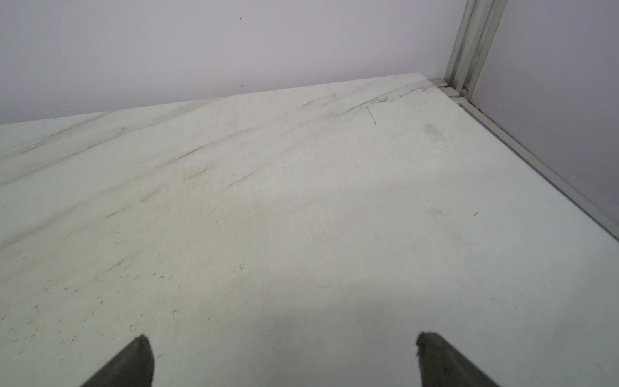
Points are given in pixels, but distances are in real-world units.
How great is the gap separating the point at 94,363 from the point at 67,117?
31.6cm

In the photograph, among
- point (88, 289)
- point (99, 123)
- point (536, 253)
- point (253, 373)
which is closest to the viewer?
point (253, 373)

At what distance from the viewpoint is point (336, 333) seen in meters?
0.165

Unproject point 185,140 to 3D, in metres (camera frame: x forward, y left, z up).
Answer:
(0.295, 0.137, 0.055)

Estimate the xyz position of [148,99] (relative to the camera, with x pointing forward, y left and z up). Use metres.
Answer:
(0.362, 0.221, 0.120)

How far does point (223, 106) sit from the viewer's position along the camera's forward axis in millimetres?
345

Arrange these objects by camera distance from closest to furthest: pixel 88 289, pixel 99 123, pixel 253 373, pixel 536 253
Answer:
pixel 253 373 < pixel 88 289 < pixel 536 253 < pixel 99 123

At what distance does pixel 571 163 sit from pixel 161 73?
0.466 m

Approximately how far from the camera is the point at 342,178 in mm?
257

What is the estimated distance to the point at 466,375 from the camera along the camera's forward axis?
3.07 inches

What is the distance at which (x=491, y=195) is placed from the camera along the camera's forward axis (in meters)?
0.247

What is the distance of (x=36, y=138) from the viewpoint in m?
0.293

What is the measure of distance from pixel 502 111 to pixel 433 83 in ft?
0.286

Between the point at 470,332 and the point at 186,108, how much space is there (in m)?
0.350

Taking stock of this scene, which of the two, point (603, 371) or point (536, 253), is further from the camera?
point (536, 253)

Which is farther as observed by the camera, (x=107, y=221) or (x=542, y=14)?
(x=542, y=14)

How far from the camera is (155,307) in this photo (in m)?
0.170

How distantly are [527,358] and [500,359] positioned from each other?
0.014 m

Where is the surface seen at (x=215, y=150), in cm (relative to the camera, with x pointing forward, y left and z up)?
(28.3, 9.9, 4.2)

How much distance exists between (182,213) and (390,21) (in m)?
0.343

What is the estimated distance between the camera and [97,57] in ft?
1.050

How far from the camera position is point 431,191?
0.814 feet

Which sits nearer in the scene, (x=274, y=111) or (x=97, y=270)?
(x=97, y=270)
